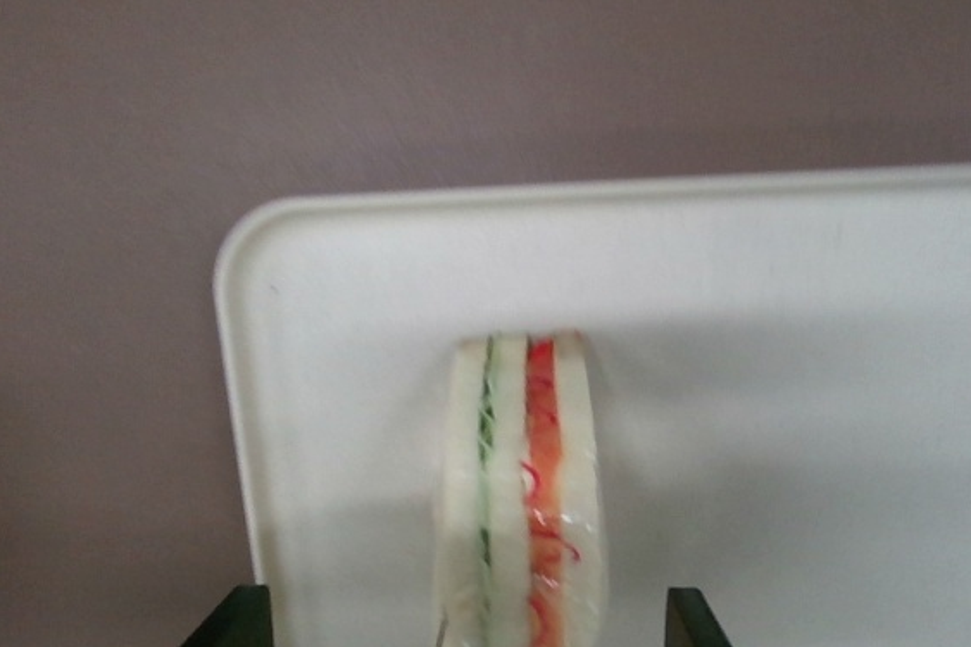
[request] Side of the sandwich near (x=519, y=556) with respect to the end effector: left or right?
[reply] The sandwich near (x=519, y=556) lies to the gripper's right.
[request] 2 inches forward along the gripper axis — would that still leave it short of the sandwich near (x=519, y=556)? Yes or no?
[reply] No.
